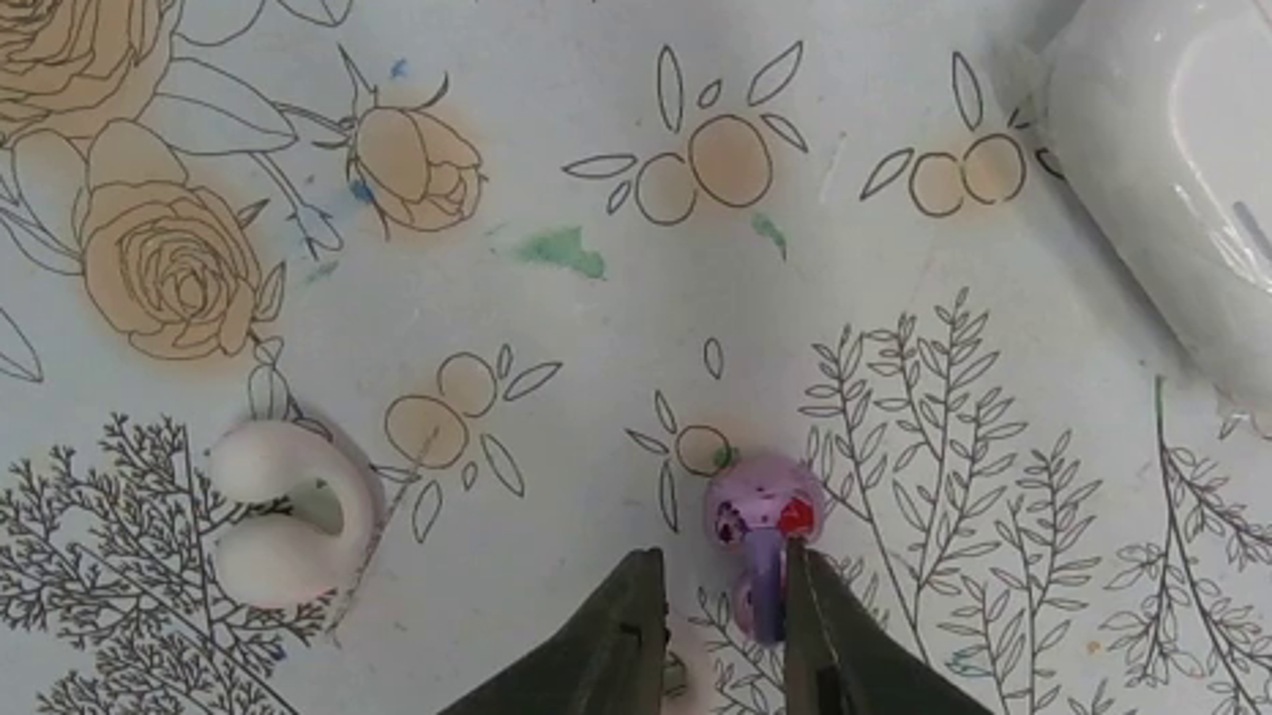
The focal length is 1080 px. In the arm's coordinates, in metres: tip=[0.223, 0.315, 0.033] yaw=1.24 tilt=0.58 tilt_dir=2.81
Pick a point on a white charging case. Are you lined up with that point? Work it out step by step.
White charging case: pixel (1251, 135)
Where the gripper would land: (723, 536)
Offset right in the picture ≈ 0.062 m
Offset up in the picture ≈ 0.059 m
Picture right, in the arm's axes = (cos(yaw), sin(yaw)) = (cos(1.24), sin(1.24)) = (0.325, 0.946)
Picture up, in the arm's axes = (-sin(yaw), cos(yaw)) = (-0.946, 0.325)
Move = offset right × picture right + offset up × picture up = 0.062 × (0.325, 0.946) + 0.059 × (-0.946, 0.325) = (-0.036, 0.078) m
Target = tip + move = (0.223, 0.315) + (-0.036, 0.078) = (0.187, 0.393) m
Distance to move = √((-0.036)² + 0.078²) = 0.086 m
Lined up (within 0.02 m)? 0.086 ≥ 0.02, so no
